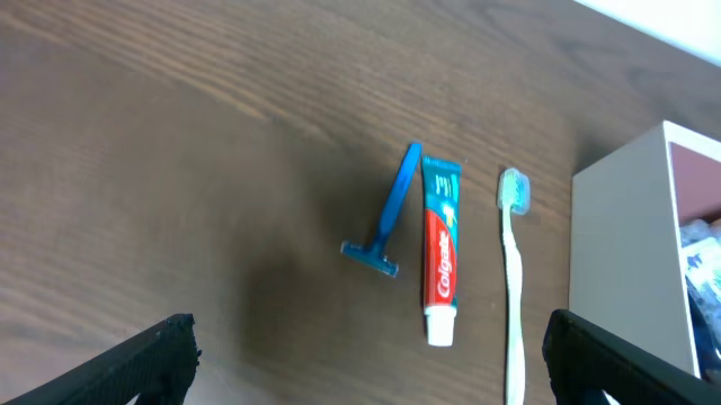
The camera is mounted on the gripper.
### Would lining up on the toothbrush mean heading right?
Yep.

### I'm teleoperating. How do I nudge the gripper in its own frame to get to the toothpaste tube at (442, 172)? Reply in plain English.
It's 6.5 centimeters right, 3.8 centimeters down and 21.1 centimeters forward in the gripper's frame.

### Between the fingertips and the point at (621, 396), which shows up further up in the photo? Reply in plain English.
In the photo, the fingertips appear further up.

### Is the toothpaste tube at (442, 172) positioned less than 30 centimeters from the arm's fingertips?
Yep.

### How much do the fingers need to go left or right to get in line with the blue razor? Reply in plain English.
Estimate: 0.5 centimeters right.

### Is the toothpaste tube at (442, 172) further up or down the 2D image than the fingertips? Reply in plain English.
The toothpaste tube at (442, 172) is further up in the 2D image.

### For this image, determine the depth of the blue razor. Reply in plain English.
Its depth is about 26.4 centimeters.

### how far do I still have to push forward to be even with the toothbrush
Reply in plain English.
Roughly 20.9 centimeters.

